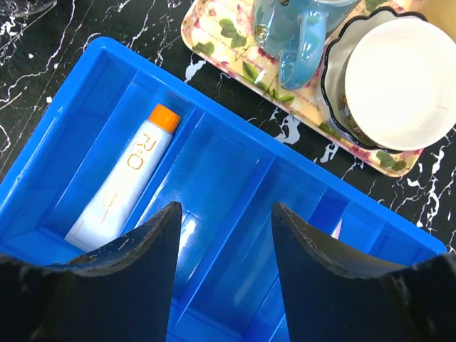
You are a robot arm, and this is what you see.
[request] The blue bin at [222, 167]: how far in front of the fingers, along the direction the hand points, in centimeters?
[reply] ~11.9 cm
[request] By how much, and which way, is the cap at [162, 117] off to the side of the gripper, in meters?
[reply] Left by 0.063 m
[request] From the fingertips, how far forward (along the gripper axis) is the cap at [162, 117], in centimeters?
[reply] ~13.2 cm
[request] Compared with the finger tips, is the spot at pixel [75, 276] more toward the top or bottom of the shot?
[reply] Bottom
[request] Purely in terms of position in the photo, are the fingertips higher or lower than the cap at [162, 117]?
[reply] Lower
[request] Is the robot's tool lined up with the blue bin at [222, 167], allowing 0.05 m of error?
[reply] No
